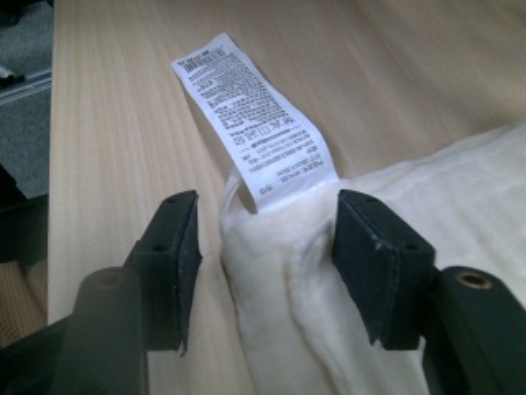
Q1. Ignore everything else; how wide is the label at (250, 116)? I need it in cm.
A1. 3 cm

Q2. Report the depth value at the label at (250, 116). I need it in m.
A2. 0.14 m

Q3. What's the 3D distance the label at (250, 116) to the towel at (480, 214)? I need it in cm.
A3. 9 cm

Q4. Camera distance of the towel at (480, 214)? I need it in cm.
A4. 11 cm

